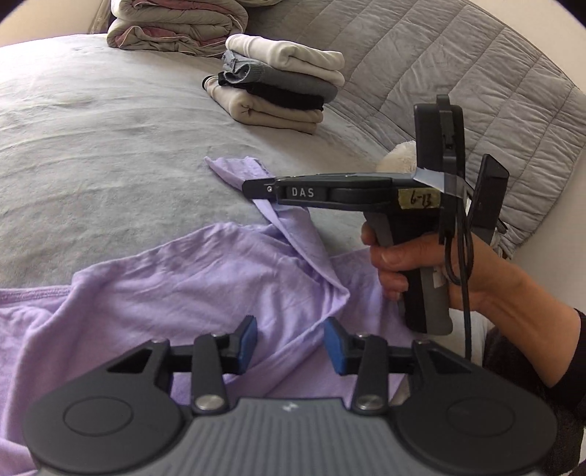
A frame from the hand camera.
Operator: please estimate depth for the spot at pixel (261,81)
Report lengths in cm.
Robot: About 36.3 centimeters
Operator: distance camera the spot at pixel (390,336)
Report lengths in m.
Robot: About 0.208 meters
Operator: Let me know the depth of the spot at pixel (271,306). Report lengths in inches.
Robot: About 7.0 inches
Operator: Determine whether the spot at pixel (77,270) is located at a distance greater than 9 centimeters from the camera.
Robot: Yes
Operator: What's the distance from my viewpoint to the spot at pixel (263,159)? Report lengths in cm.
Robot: About 33.9 centimeters
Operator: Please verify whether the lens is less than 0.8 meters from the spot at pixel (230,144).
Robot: Yes
